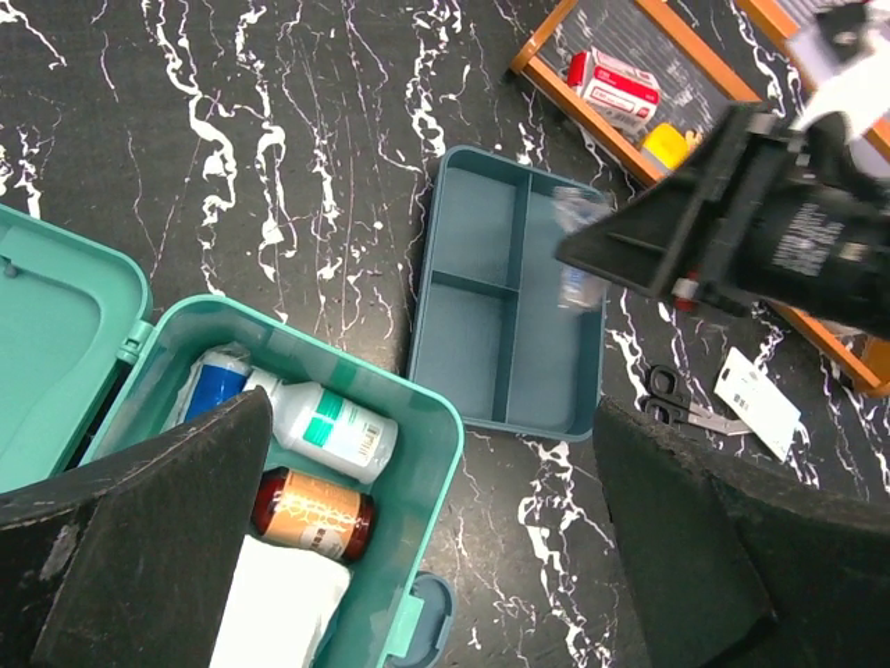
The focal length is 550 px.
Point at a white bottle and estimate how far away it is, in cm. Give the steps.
Pixel: (334, 432)
Edge pixels: (302, 456), (331, 391)
Span in pixels = sqrt((331 - 302)**2 + (456 - 391)**2) = 71 px
Physical span ~ 4.4 cm
Distance = focal length * physical span / span in pixels = 550 * 4.4 / 71 = 34.1 cm
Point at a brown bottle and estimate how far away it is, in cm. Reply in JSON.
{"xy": [313, 512], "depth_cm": 32.3}
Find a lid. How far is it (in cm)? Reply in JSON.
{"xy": [56, 362], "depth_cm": 25.6}
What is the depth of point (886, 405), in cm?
57.8
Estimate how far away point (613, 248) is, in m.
0.303
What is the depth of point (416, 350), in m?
0.383
